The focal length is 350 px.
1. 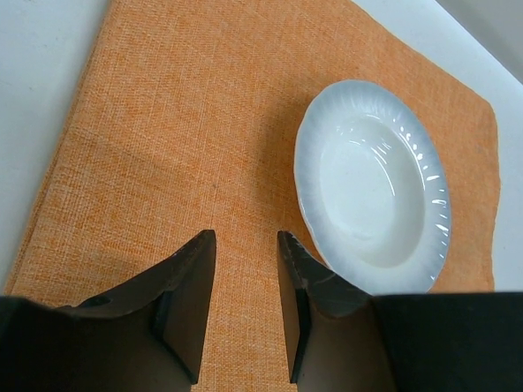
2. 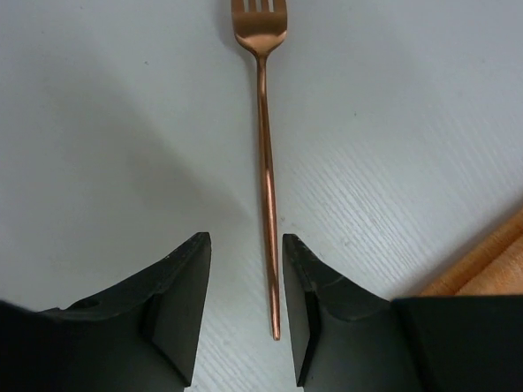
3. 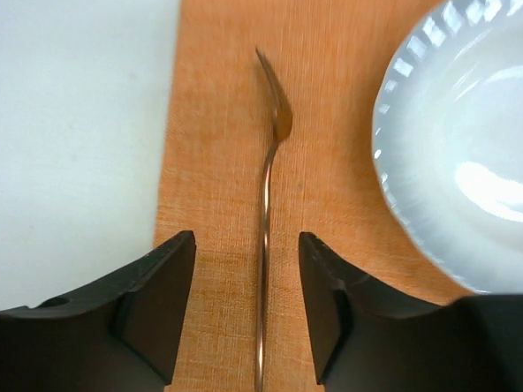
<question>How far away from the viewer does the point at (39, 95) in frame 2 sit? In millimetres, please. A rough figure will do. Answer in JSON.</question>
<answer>{"answer_mm": 180}</answer>
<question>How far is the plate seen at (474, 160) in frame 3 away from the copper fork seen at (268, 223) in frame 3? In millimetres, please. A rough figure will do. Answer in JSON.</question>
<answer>{"answer_mm": 131}</answer>
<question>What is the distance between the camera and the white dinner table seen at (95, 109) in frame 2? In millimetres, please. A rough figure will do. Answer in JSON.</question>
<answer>{"answer_mm": 183}</answer>
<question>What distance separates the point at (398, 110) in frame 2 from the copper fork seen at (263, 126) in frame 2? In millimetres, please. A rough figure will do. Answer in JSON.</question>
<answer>{"answer_mm": 77}</answer>
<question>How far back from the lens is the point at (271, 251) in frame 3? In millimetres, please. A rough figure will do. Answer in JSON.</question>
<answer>{"answer_mm": 222}</answer>
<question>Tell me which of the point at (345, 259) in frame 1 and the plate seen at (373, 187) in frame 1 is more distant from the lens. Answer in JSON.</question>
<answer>{"answer": "plate seen at (373, 187) in frame 1"}</answer>
